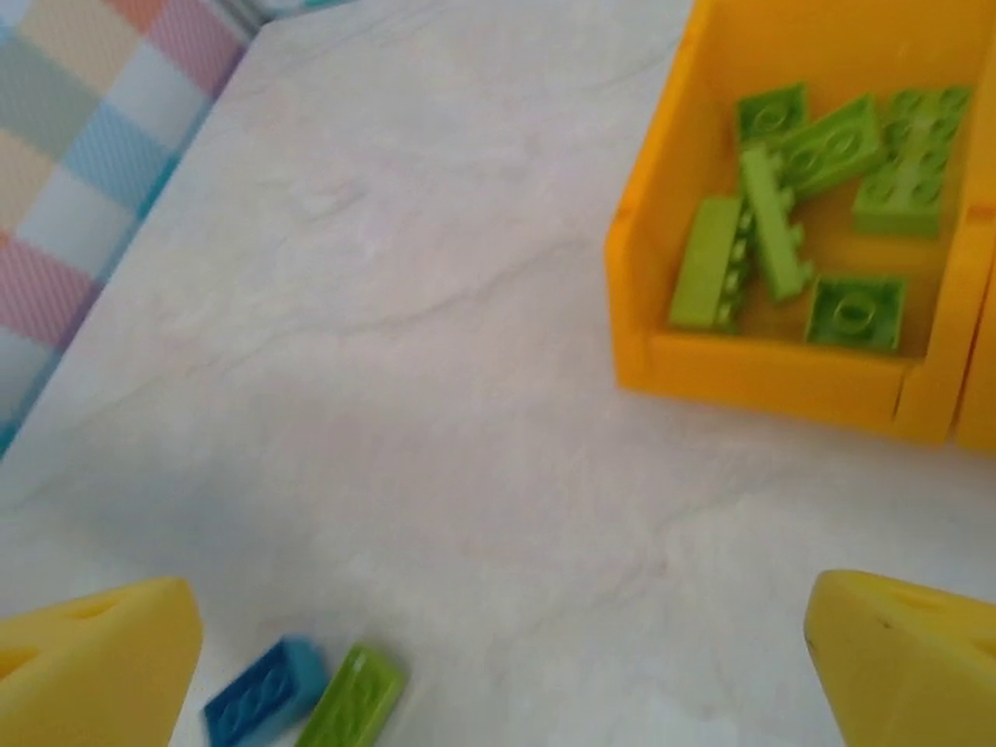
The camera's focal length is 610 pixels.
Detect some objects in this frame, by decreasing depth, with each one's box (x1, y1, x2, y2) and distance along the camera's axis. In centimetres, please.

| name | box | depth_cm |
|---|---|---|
| plaid fabric | [0, 0, 261, 456] | 65.3 |
| blue toy brick | [204, 637, 330, 747] | 30.4 |
| green toy brick | [736, 82, 809, 148] | 29.3 |
| green toy brick | [297, 644, 408, 747] | 28.9 |
| orange plastic bin | [605, 0, 996, 442] | 27.9 |
| green toy brick | [669, 198, 752, 331] | 26.2 |
| green toy brick | [778, 95, 886, 199] | 25.8 |
| green toy brick | [739, 145, 814, 302] | 24.8 |
| green toy brick | [853, 87, 971, 238] | 24.8 |
| green toy brick | [806, 277, 907, 353] | 24.0 |

